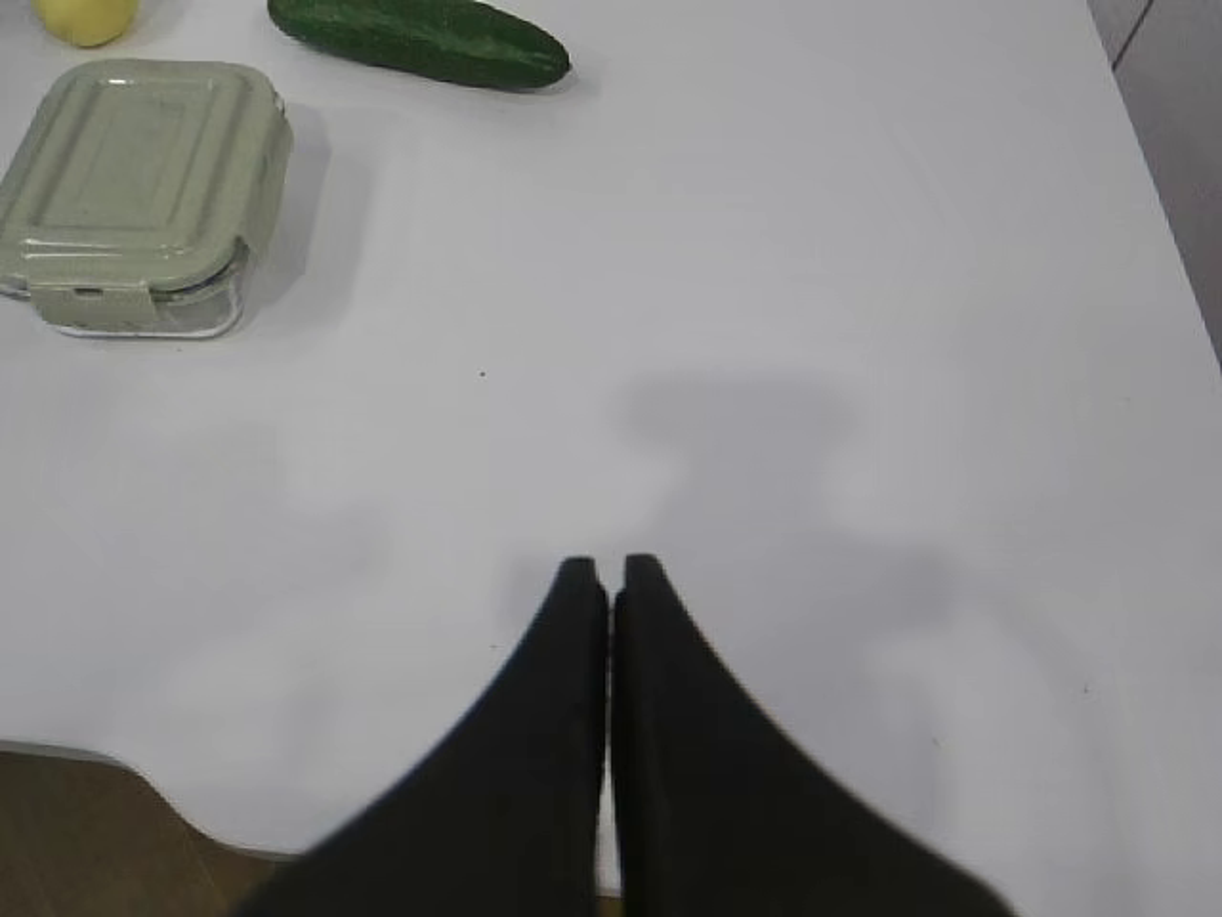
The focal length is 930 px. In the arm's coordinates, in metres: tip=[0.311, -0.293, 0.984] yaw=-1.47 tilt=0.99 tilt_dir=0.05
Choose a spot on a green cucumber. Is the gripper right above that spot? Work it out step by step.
Green cucumber: at (468, 42)
Spot straight below the gripper: (547, 865)
Offset right in the picture ≈ -0.048 m
Offset up in the picture ≈ 0.388 m
Picture right, in the arm's axes = (cos(yaw), sin(yaw)) = (cos(-1.47), sin(-1.47)) = (0.101, -0.995)
Picture up, in the arm's axes = (-sin(yaw), cos(yaw)) = (0.995, 0.101)
Move = offset right * picture right + offset up * picture up = -0.048 * (0.101, -0.995) + 0.388 * (0.995, 0.101) = (0.381, 0.087) m
Goal = tip + move = (0.311, -0.293) + (0.381, 0.087) = (0.692, -0.206) m
Length of the move = sqrt(0.381^2 + 0.087^2) = 0.391 m
Lined up (within 0.02 m)? 0.391 >= 0.02, so no
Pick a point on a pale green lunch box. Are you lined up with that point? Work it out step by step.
Pale green lunch box: at (142, 186)
Spot straight below the gripper: (547, 865)
Offset right in the picture ≈ -0.175 m
Offset up in the picture ≈ 0.257 m
Picture right, in the arm's axes = (cos(yaw), sin(yaw)) = (cos(-1.47), sin(-1.47)) = (0.101, -0.995)
Picture up, in the arm's axes = (-sin(yaw), cos(yaw)) = (0.995, 0.101)
Move = offset right * picture right + offset up * picture up = -0.175 * (0.101, -0.995) + 0.257 * (0.995, 0.101) = (0.238, 0.200) m
Goal = tip + move = (0.311, -0.293) + (0.238, 0.200) = (0.549, -0.093) m
Length of the move = sqrt(0.238^2 + 0.200^2) = 0.311 m
Lined up (within 0.02 m)? 0.311 >= 0.02, so no
